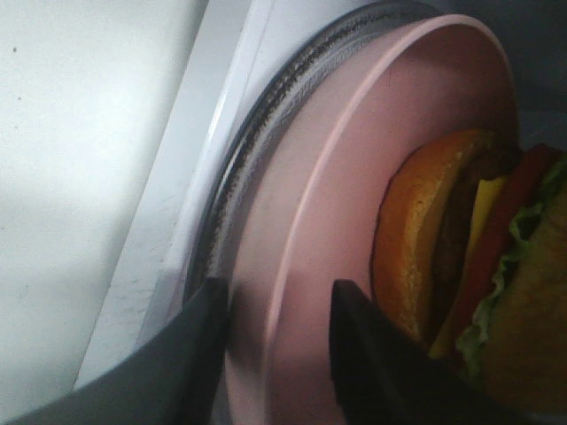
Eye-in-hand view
Query: Distance of the point at [513, 263] relative to the point at [337, 272], in cm?
Result: 6.1 centimetres.
Query: Find the distance between the point at [66, 98] and the camera. Answer in cm.
Result: 14.6 centimetres.
Query: the depth at the point at [210, 315], in cm?
Result: 9.2 centimetres.
Query: If I drew a straight line from the point at [66, 98] to the point at [210, 315], how long would it be, in cm?
Result: 9.6 centimetres.
Query: Not the pixel distance, the real one: how far is the point at [376, 279] from the point at [390, 408], in cm?
Result: 10.9 centimetres.
